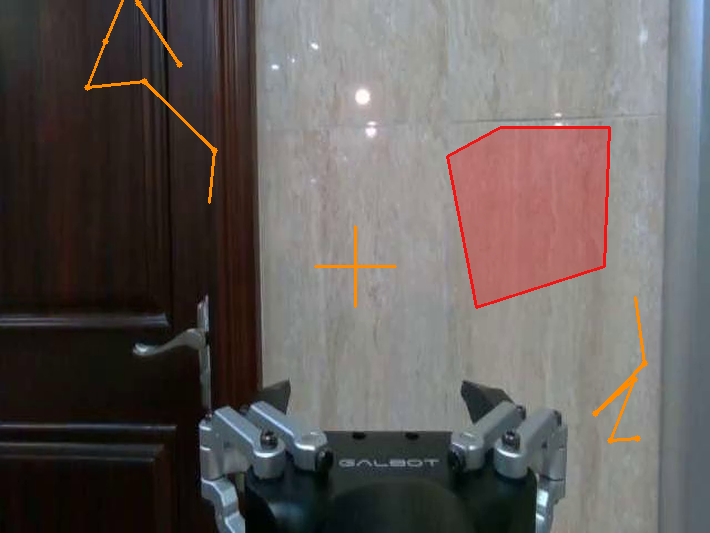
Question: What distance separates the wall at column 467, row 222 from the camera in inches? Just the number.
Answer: 17.6

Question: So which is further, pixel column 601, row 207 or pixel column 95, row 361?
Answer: pixel column 95, row 361

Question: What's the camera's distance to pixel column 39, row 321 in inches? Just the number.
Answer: 23.8

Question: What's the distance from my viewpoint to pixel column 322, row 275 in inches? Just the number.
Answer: 18.3

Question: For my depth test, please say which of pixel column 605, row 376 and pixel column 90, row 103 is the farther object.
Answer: pixel column 90, row 103

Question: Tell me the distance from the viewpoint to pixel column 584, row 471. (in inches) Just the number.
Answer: 17.3

